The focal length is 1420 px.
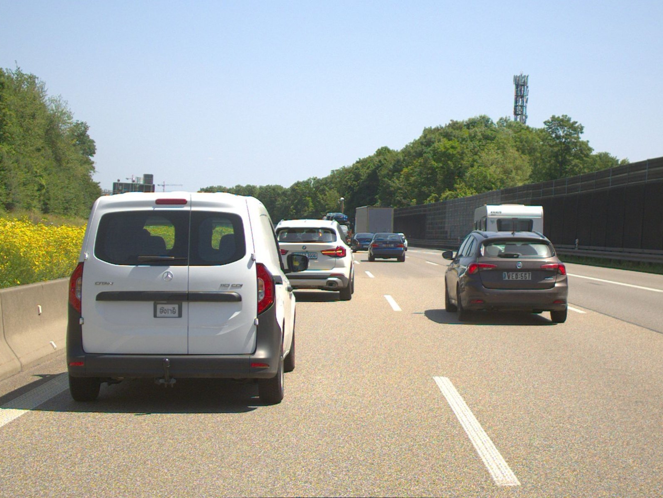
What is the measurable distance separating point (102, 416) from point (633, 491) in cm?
473

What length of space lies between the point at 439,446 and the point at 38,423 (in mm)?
3233

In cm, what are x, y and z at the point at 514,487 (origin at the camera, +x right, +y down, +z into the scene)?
(110, 143, 856)

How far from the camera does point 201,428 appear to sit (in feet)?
36.2

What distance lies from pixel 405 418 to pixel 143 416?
2139 millimetres

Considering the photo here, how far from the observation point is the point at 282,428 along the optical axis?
11001 millimetres

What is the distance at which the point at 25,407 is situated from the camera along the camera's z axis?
39.4ft

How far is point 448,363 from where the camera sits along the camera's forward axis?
53.2 feet

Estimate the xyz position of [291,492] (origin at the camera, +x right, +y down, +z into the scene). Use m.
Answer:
(-0.23, 1.41, 8.29)

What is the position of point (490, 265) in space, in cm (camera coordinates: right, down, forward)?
(246, 26, 2204)

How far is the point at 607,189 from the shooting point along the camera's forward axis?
256 feet

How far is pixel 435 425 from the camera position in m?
11.2

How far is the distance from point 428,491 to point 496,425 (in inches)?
114

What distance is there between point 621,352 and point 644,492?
990 cm

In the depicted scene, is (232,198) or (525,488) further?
(232,198)

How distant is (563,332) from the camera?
21.6 metres

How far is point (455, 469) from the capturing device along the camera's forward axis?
918 cm

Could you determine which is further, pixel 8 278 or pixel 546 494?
pixel 8 278

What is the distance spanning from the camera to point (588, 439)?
34.7 ft

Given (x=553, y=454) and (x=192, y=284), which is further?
(x=192, y=284)

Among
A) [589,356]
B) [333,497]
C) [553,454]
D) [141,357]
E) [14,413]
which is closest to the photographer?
[333,497]

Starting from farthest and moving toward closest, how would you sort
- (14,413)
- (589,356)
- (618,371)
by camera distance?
(589,356)
(618,371)
(14,413)

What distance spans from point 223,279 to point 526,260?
38.3 feet
